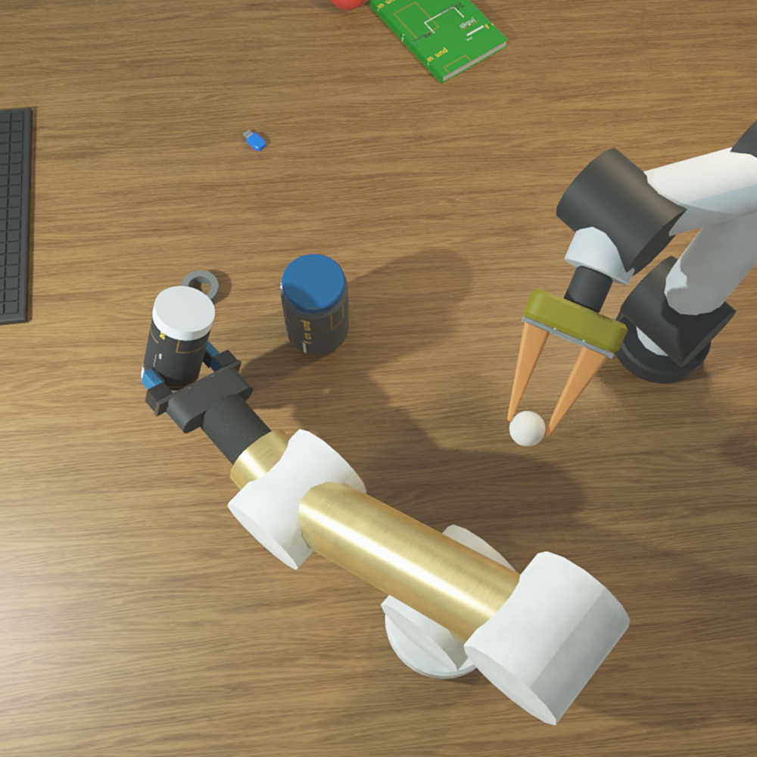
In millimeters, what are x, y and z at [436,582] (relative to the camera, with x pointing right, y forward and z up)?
(55, 935, -195)

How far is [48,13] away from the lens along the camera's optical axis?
1.559 m

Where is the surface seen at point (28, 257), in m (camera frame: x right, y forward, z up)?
(-0.491, 1.374, 0.171)

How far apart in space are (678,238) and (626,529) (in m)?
0.446

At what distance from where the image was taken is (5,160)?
1.424 m

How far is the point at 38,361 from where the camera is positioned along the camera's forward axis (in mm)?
1316

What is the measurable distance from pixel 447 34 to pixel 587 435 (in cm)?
68.5

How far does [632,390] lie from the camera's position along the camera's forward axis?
1.316 meters

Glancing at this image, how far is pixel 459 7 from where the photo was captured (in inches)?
61.41

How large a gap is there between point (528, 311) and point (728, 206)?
23.7 centimetres

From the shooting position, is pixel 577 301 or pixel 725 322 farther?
pixel 725 322

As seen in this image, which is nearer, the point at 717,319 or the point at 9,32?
the point at 717,319

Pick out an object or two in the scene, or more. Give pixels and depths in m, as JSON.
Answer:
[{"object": "jar", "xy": [315, 303], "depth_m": 1.210}, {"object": "plug", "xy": [254, 140], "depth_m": 1.456}]

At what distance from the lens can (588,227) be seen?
1.064 metres

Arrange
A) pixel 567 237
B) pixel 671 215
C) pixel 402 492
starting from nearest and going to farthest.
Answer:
pixel 671 215, pixel 402 492, pixel 567 237

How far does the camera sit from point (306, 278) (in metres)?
1.224

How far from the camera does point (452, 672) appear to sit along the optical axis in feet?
3.715

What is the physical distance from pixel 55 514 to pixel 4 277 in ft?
1.147
